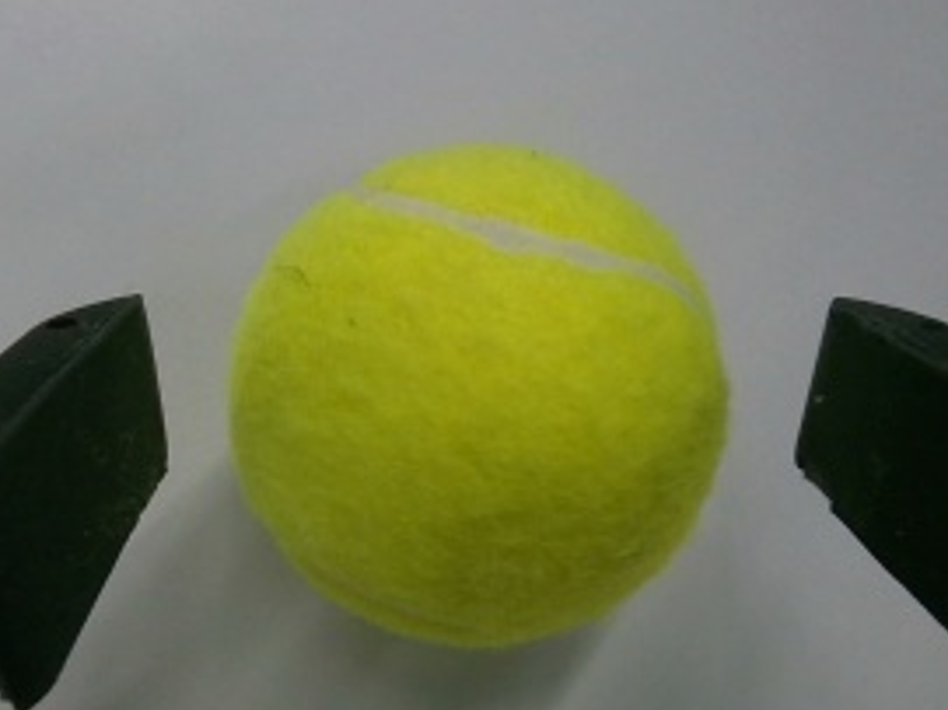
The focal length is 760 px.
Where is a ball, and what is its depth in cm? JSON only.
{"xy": [477, 393], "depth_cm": 7.6}
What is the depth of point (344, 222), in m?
0.085
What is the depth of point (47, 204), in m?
0.144
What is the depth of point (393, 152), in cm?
16.4
